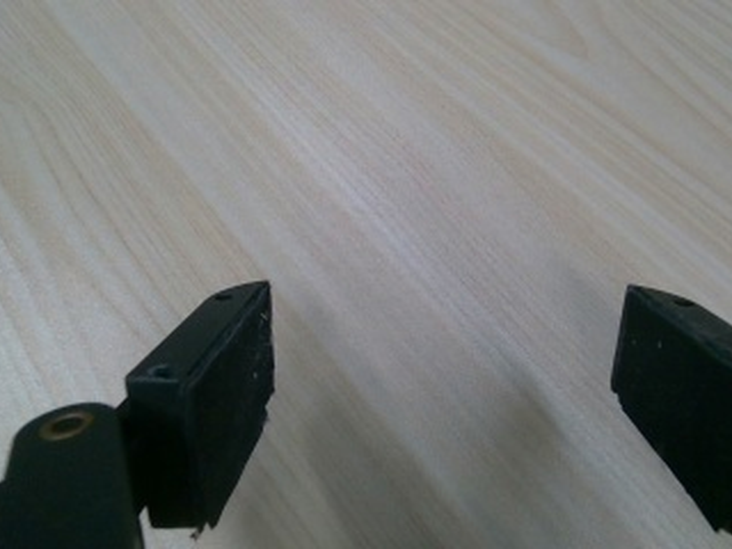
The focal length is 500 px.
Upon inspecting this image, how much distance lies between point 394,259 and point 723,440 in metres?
0.084

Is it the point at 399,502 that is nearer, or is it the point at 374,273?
the point at 399,502

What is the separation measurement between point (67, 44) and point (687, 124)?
197 millimetres

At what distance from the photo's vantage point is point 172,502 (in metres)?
0.068

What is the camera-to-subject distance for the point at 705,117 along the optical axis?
154mm

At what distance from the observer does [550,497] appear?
4.40 inches

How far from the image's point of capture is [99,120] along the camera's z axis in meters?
0.149

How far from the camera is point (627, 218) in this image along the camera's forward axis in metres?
0.140

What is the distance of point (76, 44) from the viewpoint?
159 millimetres

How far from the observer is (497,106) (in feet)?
0.505

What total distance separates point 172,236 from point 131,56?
2.59 inches

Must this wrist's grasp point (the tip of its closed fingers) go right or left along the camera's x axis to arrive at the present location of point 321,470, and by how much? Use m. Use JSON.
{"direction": "left", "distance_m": 0.025}

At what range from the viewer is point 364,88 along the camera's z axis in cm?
15.5

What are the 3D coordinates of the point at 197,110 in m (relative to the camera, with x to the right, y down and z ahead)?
(-0.050, -0.049, 0.151)

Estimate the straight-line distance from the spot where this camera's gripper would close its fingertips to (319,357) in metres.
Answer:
0.033

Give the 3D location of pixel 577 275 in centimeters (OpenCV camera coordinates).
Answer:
(5.8, 0.0, 13.3)

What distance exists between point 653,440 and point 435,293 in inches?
2.42

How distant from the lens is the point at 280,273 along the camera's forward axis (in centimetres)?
13.2

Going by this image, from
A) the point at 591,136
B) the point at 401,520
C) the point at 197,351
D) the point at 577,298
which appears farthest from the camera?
the point at 591,136

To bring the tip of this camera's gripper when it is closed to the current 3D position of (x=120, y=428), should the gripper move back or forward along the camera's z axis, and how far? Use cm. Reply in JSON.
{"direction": "back", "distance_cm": 4.8}

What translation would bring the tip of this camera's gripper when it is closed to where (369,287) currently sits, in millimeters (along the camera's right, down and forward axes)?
(-14, -3, 19)

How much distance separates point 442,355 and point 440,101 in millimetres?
80

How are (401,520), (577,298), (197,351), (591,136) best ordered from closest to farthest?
(197,351) < (401,520) < (577,298) < (591,136)

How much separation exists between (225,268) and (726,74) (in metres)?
0.175

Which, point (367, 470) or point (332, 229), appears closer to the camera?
point (367, 470)

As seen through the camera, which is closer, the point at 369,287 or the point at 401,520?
the point at 401,520

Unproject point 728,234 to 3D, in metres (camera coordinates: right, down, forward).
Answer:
(0.106, -0.012, 0.138)
